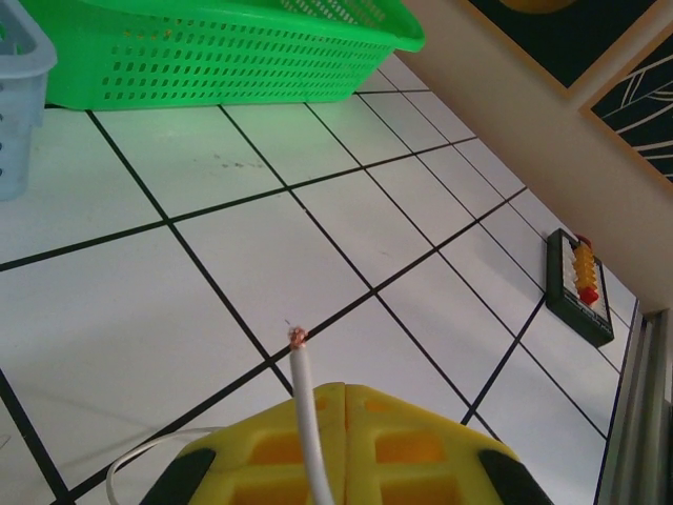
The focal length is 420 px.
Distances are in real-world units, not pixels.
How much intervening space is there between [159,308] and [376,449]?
167 mm

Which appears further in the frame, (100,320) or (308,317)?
(308,317)

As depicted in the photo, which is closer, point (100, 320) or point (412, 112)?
point (100, 320)

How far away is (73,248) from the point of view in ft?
0.660

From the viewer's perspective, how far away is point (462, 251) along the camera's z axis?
1.257 feet

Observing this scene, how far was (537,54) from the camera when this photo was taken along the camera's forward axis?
1.911 feet

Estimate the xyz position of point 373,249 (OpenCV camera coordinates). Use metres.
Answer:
(0.030, -0.004, 0.320)

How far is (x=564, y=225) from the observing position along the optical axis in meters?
0.564

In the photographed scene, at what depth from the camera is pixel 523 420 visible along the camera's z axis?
0.288 m

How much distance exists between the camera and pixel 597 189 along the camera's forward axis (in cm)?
58.4

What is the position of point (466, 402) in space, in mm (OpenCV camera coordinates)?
(86, 97, 271)

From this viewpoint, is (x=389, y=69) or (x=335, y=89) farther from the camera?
(x=389, y=69)

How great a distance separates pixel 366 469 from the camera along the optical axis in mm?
59

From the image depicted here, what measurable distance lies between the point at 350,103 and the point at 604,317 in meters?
0.341

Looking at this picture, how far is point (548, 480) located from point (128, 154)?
33.7 centimetres

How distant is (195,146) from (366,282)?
15.2cm

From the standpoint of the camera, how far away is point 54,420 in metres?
0.157

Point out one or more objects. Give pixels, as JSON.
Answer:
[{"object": "thin whitish cable", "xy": [303, 382]}]
